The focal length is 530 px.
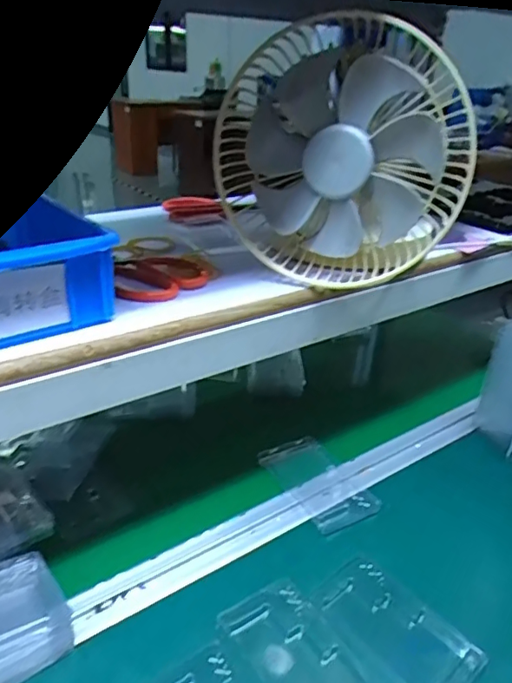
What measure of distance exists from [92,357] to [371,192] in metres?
0.25

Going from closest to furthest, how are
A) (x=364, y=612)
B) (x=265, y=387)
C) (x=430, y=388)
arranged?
(x=364, y=612), (x=265, y=387), (x=430, y=388)

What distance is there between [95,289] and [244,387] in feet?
1.17

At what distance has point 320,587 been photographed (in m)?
0.45

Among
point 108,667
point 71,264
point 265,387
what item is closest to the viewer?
point 71,264

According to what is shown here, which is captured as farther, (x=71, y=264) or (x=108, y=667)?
(x=108, y=667)

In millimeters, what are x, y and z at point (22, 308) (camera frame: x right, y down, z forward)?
(-149, -21, 340)

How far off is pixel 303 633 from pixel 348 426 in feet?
2.28

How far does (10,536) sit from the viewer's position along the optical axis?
0.46 meters

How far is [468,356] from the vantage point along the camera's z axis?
922 millimetres

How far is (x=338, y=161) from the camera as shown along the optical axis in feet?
1.35

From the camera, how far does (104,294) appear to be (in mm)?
373

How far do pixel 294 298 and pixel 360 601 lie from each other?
0.861 feet

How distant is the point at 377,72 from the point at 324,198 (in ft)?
0.31

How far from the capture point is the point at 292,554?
480 mm

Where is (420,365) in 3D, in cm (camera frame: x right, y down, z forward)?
(30.0, 4.4, 96.8)

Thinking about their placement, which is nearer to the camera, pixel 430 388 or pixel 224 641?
pixel 224 641

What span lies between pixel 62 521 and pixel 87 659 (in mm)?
140

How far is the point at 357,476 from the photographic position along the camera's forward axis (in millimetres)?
586

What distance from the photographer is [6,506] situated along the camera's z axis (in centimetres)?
49.2

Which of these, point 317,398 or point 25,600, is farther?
point 317,398

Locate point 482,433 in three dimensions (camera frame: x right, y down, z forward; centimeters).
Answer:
(27.9, 11.3, 65.2)

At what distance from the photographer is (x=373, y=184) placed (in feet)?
1.38
